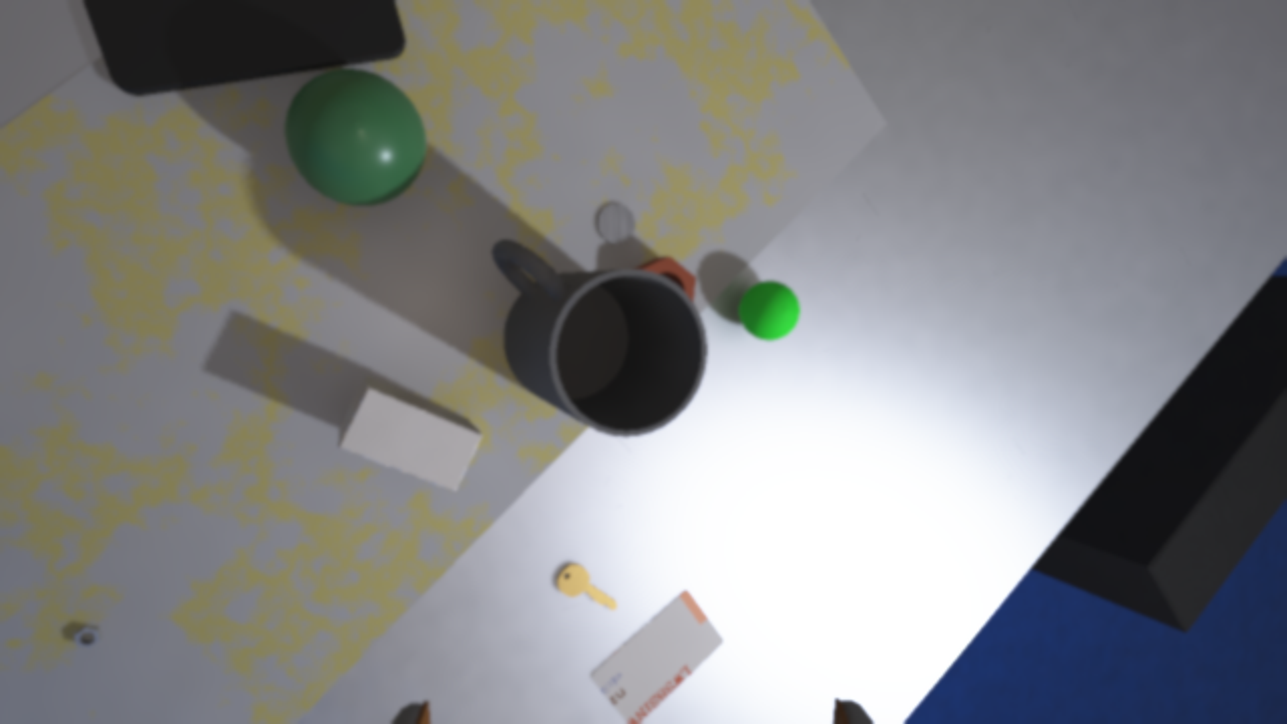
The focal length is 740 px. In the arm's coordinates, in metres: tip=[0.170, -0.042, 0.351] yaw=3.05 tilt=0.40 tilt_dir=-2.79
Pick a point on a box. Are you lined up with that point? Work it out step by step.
Box: at (409, 435)
Where the gripper would land: (433, 415)
Gap right in the image ~ -0.012 m
Gap up in the image ~ -0.010 m
Image right, in the arm's axes = (cos(yaw), sin(yaw)) = (cos(3.05), sin(3.05)) = (-0.996, 0.091)
Image up, in the arm's axes = (-sin(yaw), cos(yaw)) = (-0.091, -0.996)
Move = gap right * image right + gap up * image up = -0.012 * (-0.996, 0.091) + (-0.010) * (-0.091, -0.996) = (0.013, 0.009) m
Goal = tip + move = (0.170, -0.042) + (0.013, 0.009) = (0.183, -0.033) m
Distance to move = sqrt(0.013**2 + 0.009**2) = 0.016 m
Lined up (within 0.02 m)? 0.016 < 0.02, so yes
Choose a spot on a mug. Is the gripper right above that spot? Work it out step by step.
Mug: at (604, 342)
Where the gripper would land: (433, 415)
Gap right in the image ~ 0.111 m
Gap up in the image ~ 0.030 m
Image right, in the arm's axes = (cos(yaw), sin(yaw)) = (cos(3.05), sin(3.05)) = (-0.996, 0.091)
Image up, in the arm's axes = (-sin(yaw), cos(yaw)) = (-0.091, -0.996)
Move = gap right * image right + gap up * image up = 0.111 * (-0.996, 0.091) + 0.030 * (-0.091, -0.996) = (-0.113, -0.020) m
Goal = tip + move = (0.170, -0.042) + (-0.113, -0.020) = (0.057, -0.062) m
Distance to move = sqrt((-0.113)**2 + (-0.020)**2) = 0.115 m
Lined up (within 0.02 m)? 0.115 >= 0.02, so no
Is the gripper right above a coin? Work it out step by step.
Coin: at (616, 224)
Where the gripper would land: (433, 415)
Gap right in the image ~ 0.119 m
Gap up in the image ~ 0.104 m
Image right, in the arm's axes = (cos(yaw), sin(yaw)) = (cos(3.05), sin(3.05)) = (-0.996, 0.091)
Image up, in the arm's axes = (-sin(yaw), cos(yaw)) = (-0.091, -0.996)
Move = gap right * image right + gap up * image up = 0.119 * (-0.996, 0.091) + 0.104 * (-0.091, -0.996) = (-0.128, -0.093) m
Goal = tip + move = (0.170, -0.042) + (-0.128, -0.093) = (0.042, -0.135) m
Distance to move = sqrt((-0.128)**2 + (-0.093)**2) = 0.158 m
Lined up (within 0.02 m)? 0.158 >= 0.02, so no
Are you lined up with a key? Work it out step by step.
Key: at (582, 584)
Where the gripper would land: (433, 415)
Gap right in the image ~ 0.095 m
Gap up in the image ~ -0.125 m
Image right, in the arm's axes = (cos(yaw), sin(yaw)) = (cos(3.05), sin(3.05)) = (-0.996, 0.091)
Image up, in the arm's axes = (-sin(yaw), cos(yaw)) = (-0.091, -0.996)
Move = gap right * image right + gap up * image up = 0.095 * (-0.996, 0.091) + (-0.125) * (-0.091, -0.996) = (-0.083, 0.133) m
Goal = tip + move = (0.170, -0.042) + (-0.083, 0.133) = (0.087, 0.091) m
Distance to move = sqrt((-0.083)**2 + 0.133**2) = 0.157 m
Lined up (within 0.02 m)? 0.157 >= 0.02, so no
